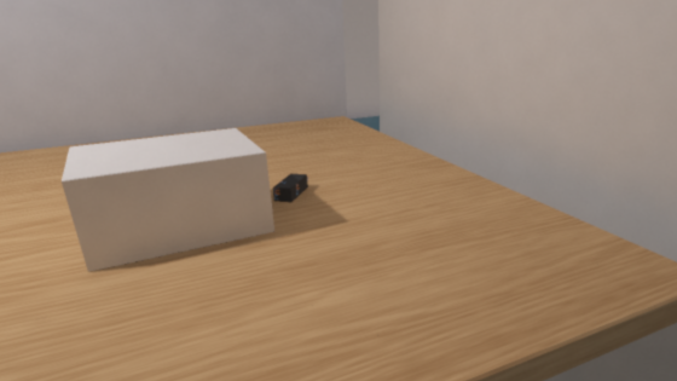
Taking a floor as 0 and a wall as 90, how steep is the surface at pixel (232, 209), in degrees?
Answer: About 90 degrees
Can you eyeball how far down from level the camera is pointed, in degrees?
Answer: About 20 degrees
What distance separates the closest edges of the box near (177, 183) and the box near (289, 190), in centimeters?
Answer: About 3 cm
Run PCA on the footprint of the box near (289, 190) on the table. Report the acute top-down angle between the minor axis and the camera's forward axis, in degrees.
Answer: About 73 degrees
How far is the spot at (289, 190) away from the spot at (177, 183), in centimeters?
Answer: About 16 cm
